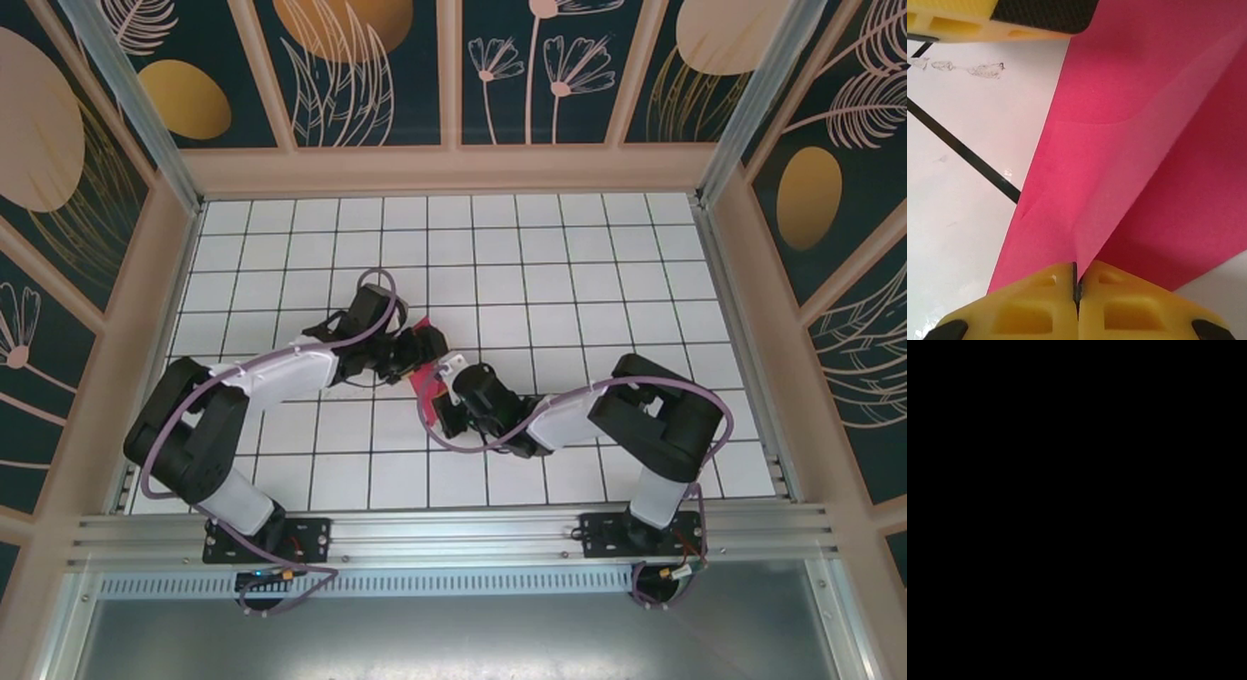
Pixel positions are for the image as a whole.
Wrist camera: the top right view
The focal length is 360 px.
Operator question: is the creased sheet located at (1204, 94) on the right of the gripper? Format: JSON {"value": true}
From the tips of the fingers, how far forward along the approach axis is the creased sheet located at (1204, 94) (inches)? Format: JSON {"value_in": 1.6}
